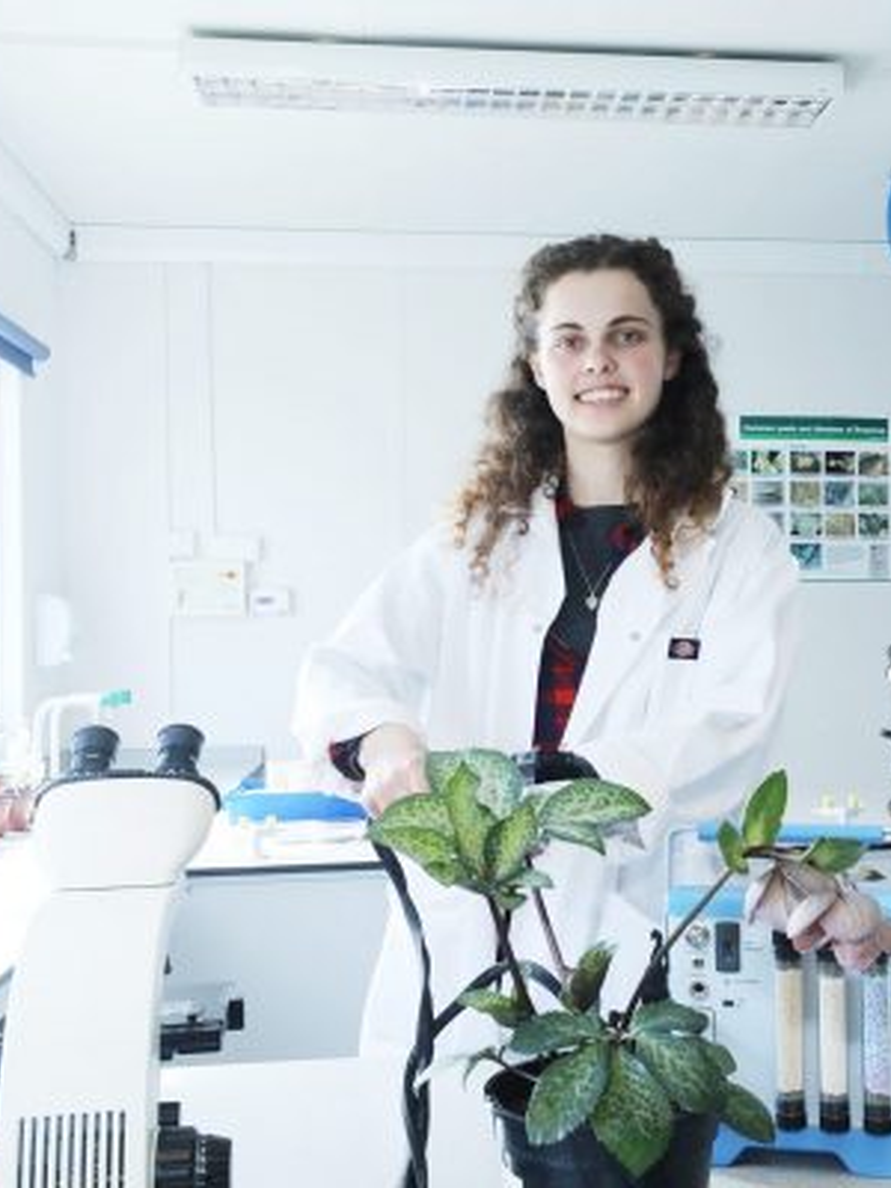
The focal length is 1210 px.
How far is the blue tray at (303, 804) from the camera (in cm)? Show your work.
Opposite edges: (223, 805), (361, 807)
True size: about 33.0 cm
Size in pixels = sqrt((361 - 223)^2 + (807 - 805)^2) = 138 px
Distance from the camera = focal length * true size / size in pixels = 1210 * 33.0 / 138 = 289.3 cm
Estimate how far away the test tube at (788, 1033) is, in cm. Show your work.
Opposite edges: (789, 940), (790, 1132)
True size: about 15.4 cm
Size in pixels = sqrt((790 - 789)^2 + (1132 - 940)^2) = 192 px
Distance from the camera = focal length * true size / size in pixels = 1210 * 15.4 / 192 = 97.1 cm
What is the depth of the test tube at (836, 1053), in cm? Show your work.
Opposite edges: (830, 954), (833, 1133)
True size: about 14.3 cm
Size in pixels = sqrt((833 - 830)^2 + (1133 - 954)^2) = 179 px
Distance from the camera = focal length * true size / size in pixels = 1210 * 14.3 / 179 = 96.7 cm
